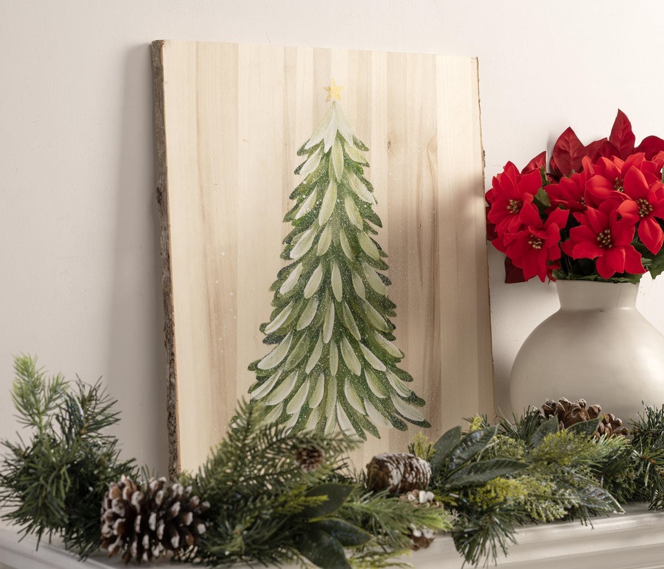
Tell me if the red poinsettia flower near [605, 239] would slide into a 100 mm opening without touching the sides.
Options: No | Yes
Yes
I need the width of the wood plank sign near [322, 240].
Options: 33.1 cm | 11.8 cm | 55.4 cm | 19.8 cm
33.1 cm
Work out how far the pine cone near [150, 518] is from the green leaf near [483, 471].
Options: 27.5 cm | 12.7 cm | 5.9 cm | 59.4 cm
27.5 cm
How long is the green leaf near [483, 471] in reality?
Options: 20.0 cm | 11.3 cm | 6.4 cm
6.4 cm
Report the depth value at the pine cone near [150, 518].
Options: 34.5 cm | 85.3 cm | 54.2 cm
85.3 cm
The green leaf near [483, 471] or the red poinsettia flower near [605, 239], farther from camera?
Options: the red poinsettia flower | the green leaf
the red poinsettia flower
